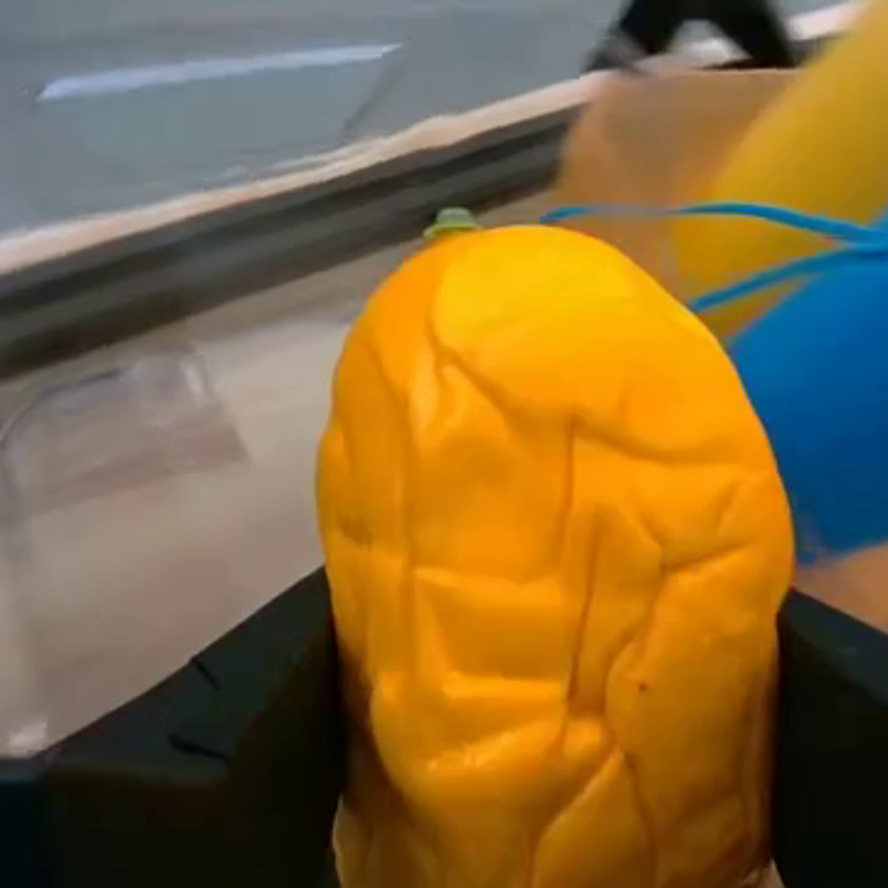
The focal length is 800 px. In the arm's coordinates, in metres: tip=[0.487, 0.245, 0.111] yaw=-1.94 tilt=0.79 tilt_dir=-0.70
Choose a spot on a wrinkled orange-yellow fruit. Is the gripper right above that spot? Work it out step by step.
Wrinkled orange-yellow fruit: pixel (548, 543)
Where the gripper would land: (542, 590)
Offset right in the image ≈ -0.013 m
Offset up in the image ≈ -0.003 m
Image right, in the arm's axes = (cos(yaw), sin(yaw)) = (cos(-1.94), sin(-1.94)) = (-0.361, -0.933)
Image up, in the arm's axes = (-sin(yaw), cos(yaw)) = (0.933, -0.361)
Move = offset right × image right + offset up × image up = -0.013 × (-0.361, -0.933) + (-0.003) × (0.933, -0.361) = (0.002, 0.013) m
Target = tip + move = (0.487, 0.245) + (0.002, 0.013) = (0.489, 0.258) m
Distance to move = √(0.002² + 0.013²) = 0.013 m
Lined up (within 0.02 m)? 0.013 < 0.02, so yes
